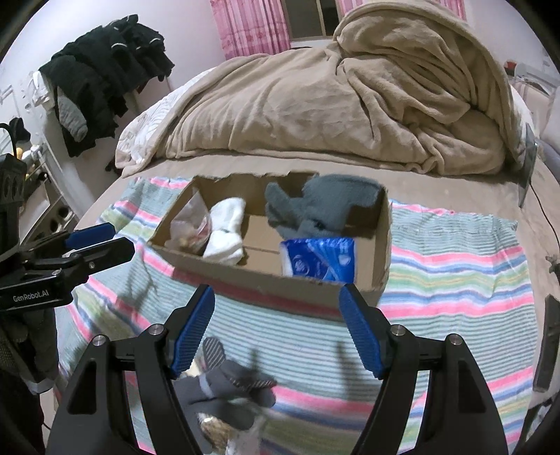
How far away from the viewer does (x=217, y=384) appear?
0.153m

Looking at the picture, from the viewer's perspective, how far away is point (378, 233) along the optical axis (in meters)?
0.219

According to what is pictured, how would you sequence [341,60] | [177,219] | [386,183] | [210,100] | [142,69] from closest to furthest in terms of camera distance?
[177,219], [386,183], [341,60], [210,100], [142,69]

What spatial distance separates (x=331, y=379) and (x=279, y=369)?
0.165 feet

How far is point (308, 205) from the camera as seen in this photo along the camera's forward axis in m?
0.215

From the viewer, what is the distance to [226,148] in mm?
536

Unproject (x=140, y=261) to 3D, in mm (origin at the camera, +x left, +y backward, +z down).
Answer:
(198, -265, 47)

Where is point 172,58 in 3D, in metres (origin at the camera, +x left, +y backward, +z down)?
(1.055, -1.462, -1.721)

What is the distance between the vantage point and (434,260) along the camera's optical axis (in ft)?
0.717

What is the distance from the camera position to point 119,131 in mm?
1277

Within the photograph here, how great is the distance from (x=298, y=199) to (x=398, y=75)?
0.341 m

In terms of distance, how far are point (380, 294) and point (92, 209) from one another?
31.01 inches

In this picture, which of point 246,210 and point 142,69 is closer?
point 246,210

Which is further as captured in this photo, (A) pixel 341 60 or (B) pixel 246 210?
(A) pixel 341 60

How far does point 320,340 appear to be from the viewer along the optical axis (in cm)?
18.1

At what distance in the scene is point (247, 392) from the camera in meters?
0.158

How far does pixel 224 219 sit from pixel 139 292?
0.526ft
